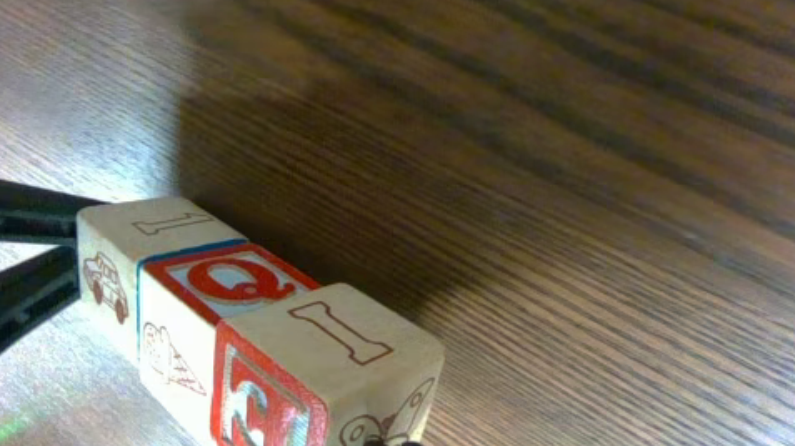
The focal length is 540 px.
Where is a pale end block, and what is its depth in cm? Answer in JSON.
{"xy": [135, 230], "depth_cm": 12.7}
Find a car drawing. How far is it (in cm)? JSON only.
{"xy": [99, 270], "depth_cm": 12.5}
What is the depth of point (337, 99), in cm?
12.0
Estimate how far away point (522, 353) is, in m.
0.114
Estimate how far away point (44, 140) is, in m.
0.181
